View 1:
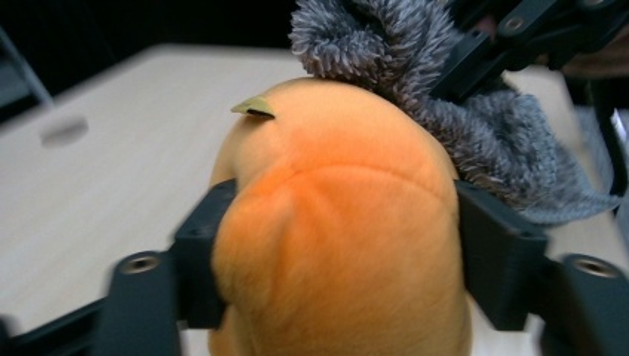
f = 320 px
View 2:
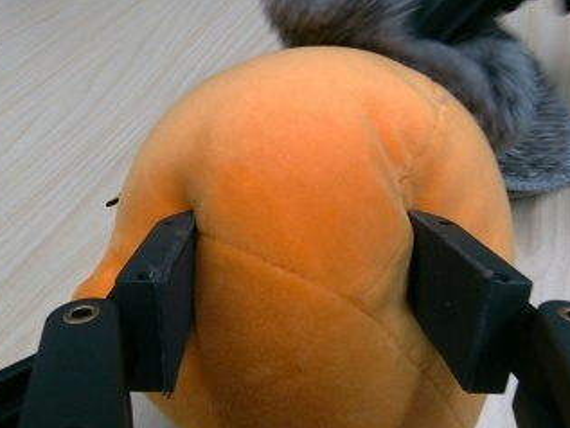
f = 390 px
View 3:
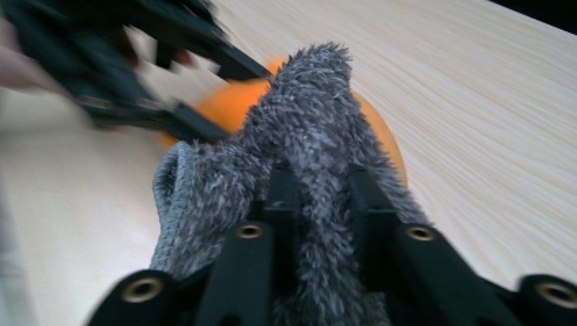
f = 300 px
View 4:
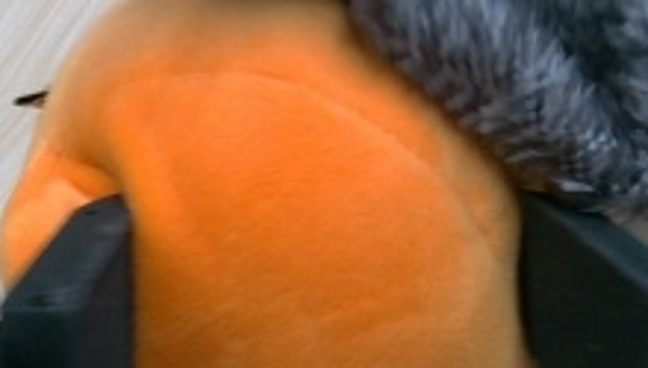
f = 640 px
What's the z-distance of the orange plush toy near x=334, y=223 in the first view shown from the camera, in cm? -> Roughly 6.8 cm.
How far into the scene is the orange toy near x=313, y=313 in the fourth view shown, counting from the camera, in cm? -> Looks like 7.7 cm.
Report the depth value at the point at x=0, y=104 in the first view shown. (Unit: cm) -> Close to 160.9 cm.
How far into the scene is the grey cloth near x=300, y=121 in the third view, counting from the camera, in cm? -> Around 9.1 cm.
